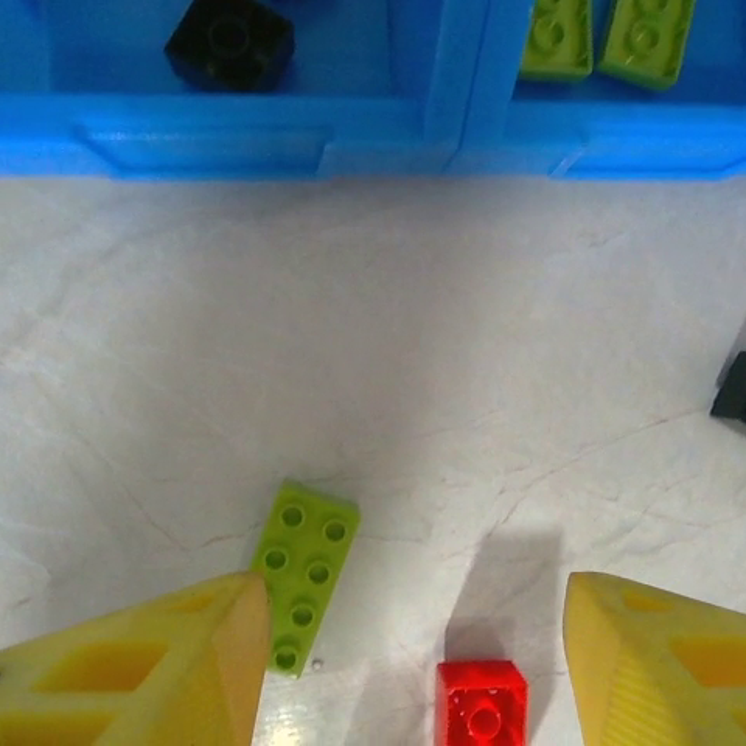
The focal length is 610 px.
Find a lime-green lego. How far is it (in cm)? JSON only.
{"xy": [311, 527], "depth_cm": 21.8}
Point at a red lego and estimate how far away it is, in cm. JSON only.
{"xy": [479, 692], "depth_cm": 22.7}
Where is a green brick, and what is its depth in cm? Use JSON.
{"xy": [560, 39], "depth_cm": 23.7}
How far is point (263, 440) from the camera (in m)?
0.234
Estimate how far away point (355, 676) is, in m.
0.240
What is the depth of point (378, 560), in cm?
24.1
